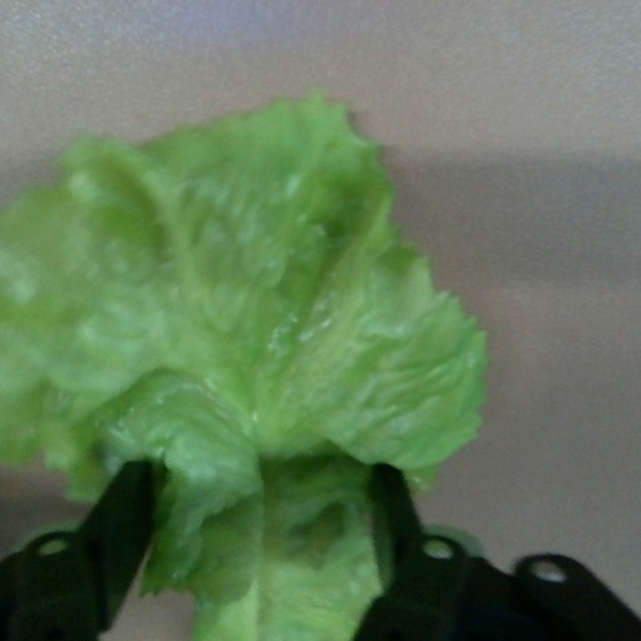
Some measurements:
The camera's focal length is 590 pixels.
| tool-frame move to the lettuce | left: 1 cm / up: 6 cm / back: 3 cm |
